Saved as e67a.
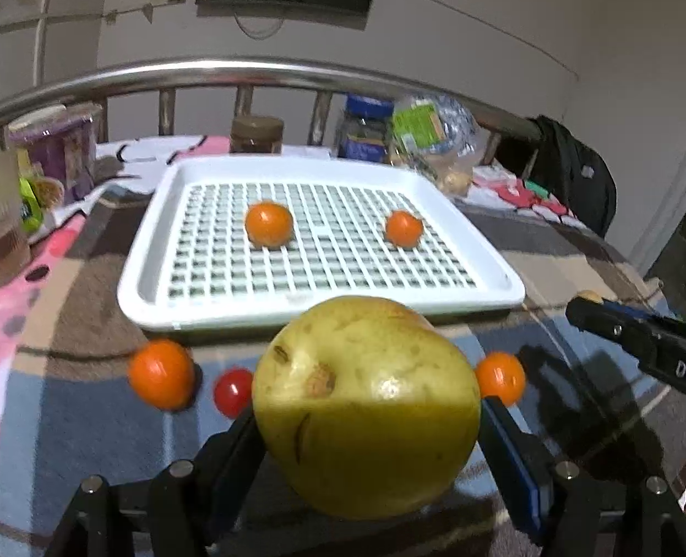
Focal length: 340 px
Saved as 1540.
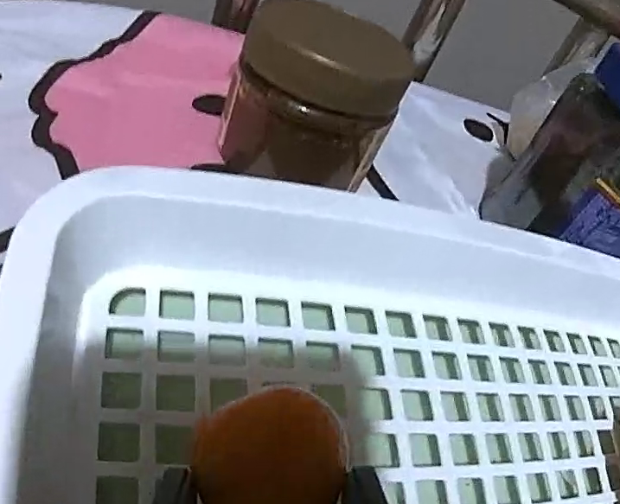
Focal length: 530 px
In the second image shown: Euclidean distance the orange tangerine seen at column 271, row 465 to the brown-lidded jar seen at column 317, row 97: 0.140 metres
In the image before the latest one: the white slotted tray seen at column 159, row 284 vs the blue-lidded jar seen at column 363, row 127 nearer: the white slotted tray
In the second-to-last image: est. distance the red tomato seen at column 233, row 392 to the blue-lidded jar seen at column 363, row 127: 0.350 metres
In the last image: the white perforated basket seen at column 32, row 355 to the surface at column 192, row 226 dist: 0.068 metres
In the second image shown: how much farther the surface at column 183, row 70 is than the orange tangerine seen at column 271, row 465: 0.176 metres
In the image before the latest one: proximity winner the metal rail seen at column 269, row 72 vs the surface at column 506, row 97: the metal rail seen at column 269, row 72
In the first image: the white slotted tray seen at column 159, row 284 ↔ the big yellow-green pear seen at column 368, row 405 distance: 0.207 metres
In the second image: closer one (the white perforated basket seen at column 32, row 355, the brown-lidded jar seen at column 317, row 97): the white perforated basket
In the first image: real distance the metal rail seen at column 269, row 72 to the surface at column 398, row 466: 0.603 metres
